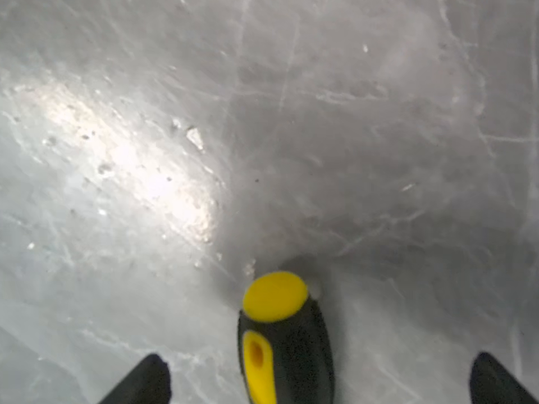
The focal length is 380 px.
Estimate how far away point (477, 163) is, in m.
0.11
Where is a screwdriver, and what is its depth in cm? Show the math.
Pixel: (284, 345)
Opposite edges: (248, 396), (334, 384)
Apparent span = √((334 − 248)² + (396 − 384)²) = 87 px
True span ≈ 2.4 cm
Depth = focal length × true span ÷ apparent span = 380 × 2.4 ÷ 87 = 10.5 cm
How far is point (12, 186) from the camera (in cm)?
10.8
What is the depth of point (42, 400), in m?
0.13
